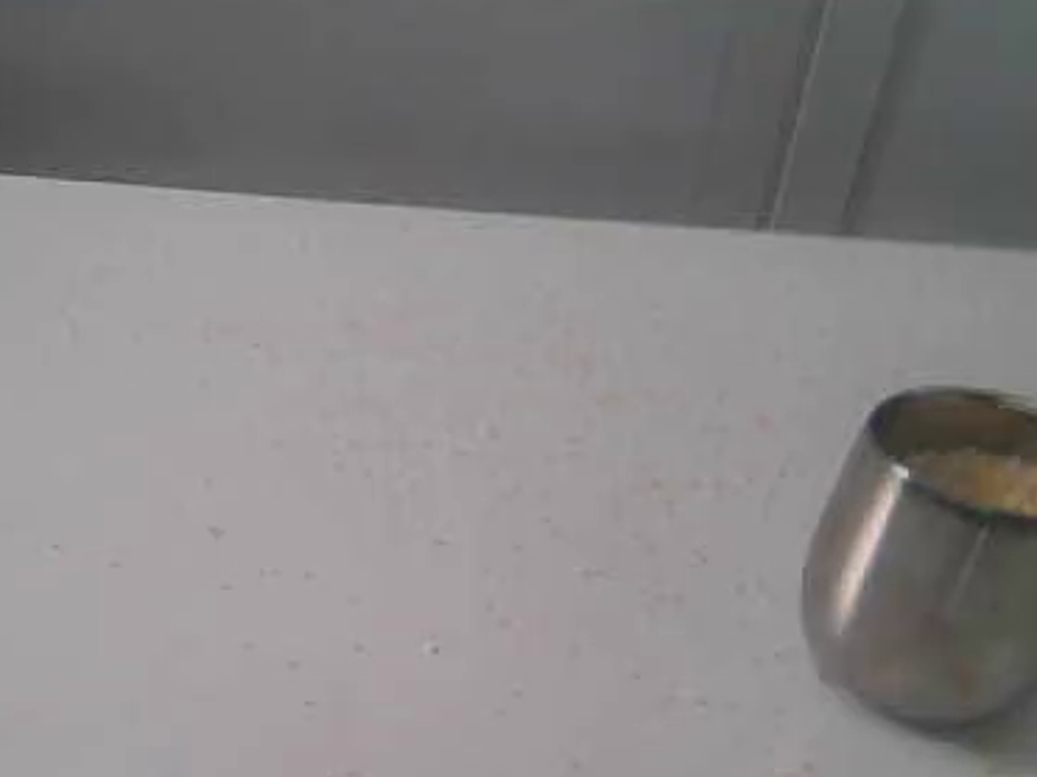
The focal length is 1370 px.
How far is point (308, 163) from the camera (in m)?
1.08
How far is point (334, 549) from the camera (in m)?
0.45
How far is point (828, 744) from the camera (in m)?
0.38
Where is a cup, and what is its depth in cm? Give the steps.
Position in the image: (962, 557)
Endpoints: (898, 722), (1015, 399)
Apparent size = √((1015 - 898)² + (722 - 399)²) = 344 px
True size ≈ 9.6 cm
Distance from the camera = focal length · true size / apparent size = 1370 · 9.6 / 344 = 38.2 cm
